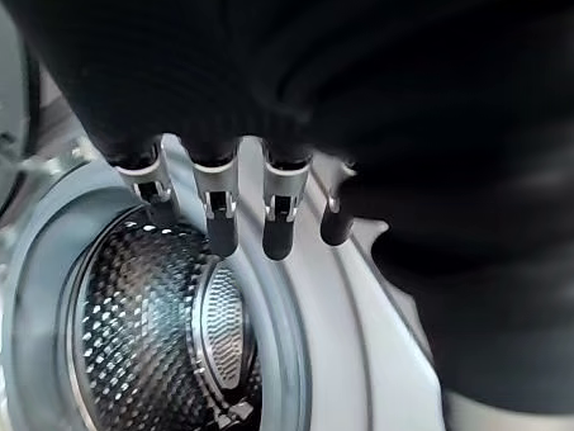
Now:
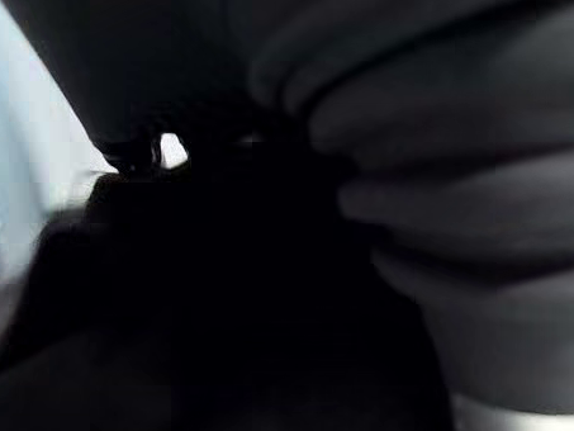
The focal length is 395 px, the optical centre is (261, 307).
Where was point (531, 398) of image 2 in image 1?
on the gripper
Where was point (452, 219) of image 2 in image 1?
on the gripper
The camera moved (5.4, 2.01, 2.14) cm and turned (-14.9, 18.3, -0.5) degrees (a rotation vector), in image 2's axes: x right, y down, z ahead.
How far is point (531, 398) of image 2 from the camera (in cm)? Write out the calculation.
Same point in image 1: it moves with the camera, so can't triangulate
Depth ≈ 5.7 cm
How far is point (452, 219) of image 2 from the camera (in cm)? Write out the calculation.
Same point in image 1: it moves with the camera, so can't triangulate
Depth ≈ 4.6 cm
